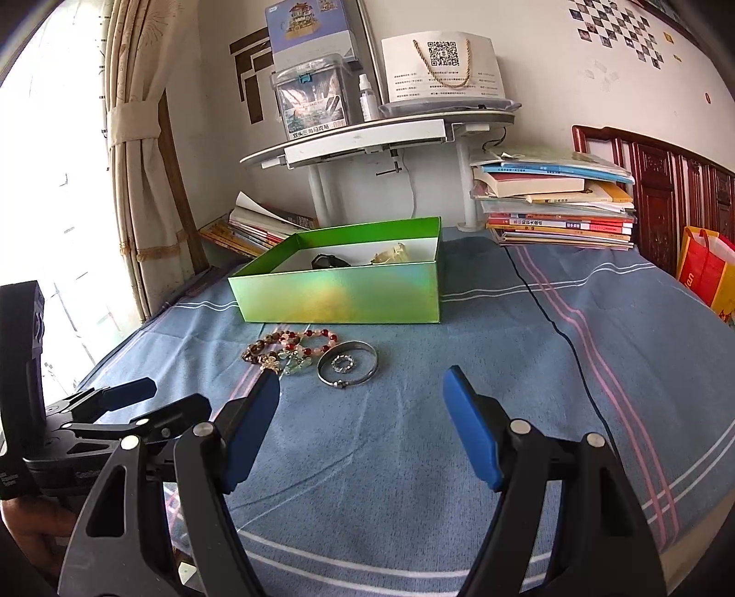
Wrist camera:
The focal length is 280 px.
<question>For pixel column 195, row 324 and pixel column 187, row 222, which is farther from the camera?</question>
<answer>pixel column 187, row 222</answer>
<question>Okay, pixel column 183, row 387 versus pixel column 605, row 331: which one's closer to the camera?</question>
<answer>pixel column 605, row 331</answer>
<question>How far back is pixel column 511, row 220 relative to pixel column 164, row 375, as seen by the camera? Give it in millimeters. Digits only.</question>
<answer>143</answer>
